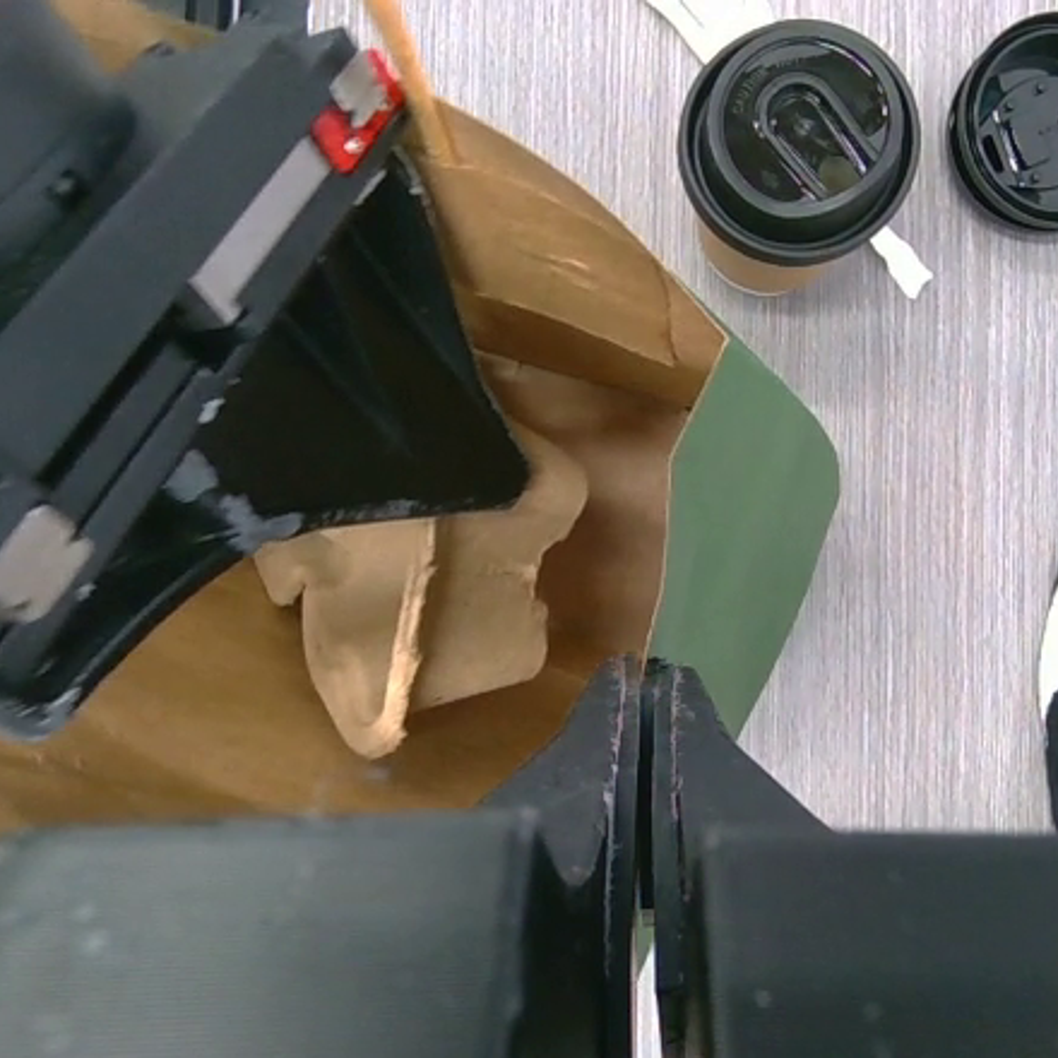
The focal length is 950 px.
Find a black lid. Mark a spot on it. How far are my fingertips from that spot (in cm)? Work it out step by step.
Where the fingertips would meet: pixel (651, 690), depth ≈ 14.9 cm
Black lid: pixel (797, 150), depth ≈ 33.4 cm
Forward = object depth − fingertip depth = 33.4 − 14.9 = 18.5 cm
Right of the fingertips ≈ 4.8 cm
Down from the fingertips ≈ -17.0 cm
Distance = √(forward² + right² + down²) = √(18.5² + 4.8² + (-17.0)²) = 25.6 cm
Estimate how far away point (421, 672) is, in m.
0.212
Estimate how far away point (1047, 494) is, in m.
0.442
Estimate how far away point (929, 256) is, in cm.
44.0
